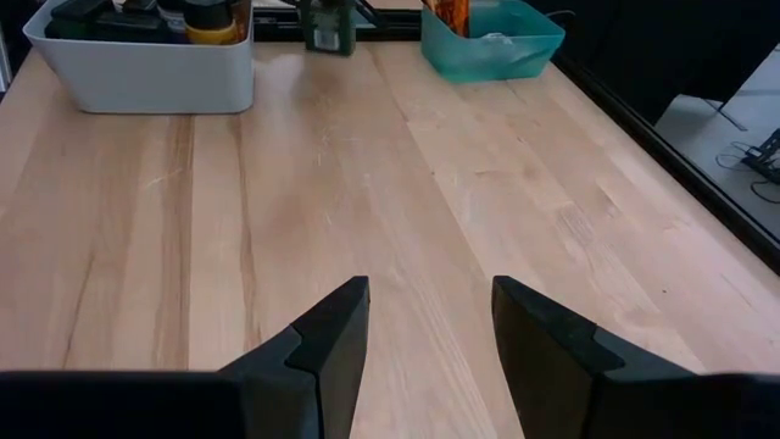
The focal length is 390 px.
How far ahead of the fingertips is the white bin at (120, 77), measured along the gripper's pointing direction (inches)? 12.3
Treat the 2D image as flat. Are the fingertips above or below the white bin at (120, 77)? below
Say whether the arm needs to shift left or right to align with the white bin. left
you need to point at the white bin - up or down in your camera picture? up
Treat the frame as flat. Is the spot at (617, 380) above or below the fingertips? below
